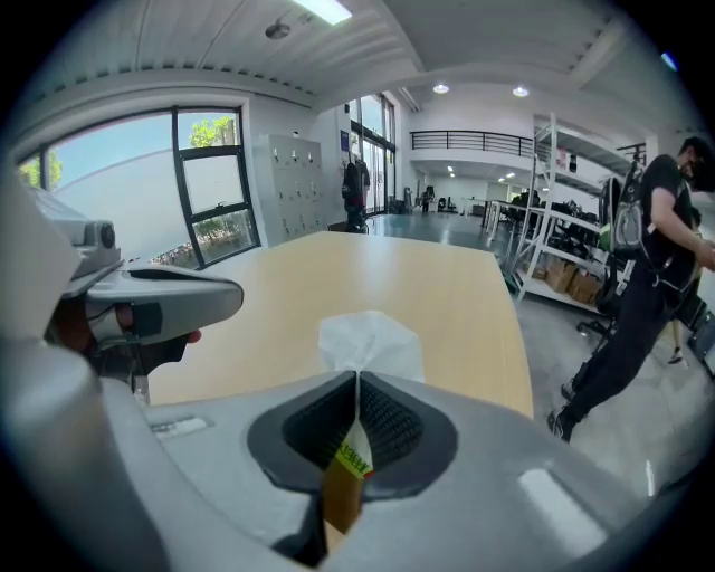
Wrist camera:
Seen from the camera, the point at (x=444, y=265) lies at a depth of 52 centimeters.
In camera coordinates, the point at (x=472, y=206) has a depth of 410 centimeters.
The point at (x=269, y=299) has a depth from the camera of 39 centimeters.
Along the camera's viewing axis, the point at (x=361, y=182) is 271 centimeters out.
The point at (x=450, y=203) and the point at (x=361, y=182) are 331 centimeters apart.
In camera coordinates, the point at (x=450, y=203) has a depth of 445 centimeters.
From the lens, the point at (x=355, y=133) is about 311 centimeters away.
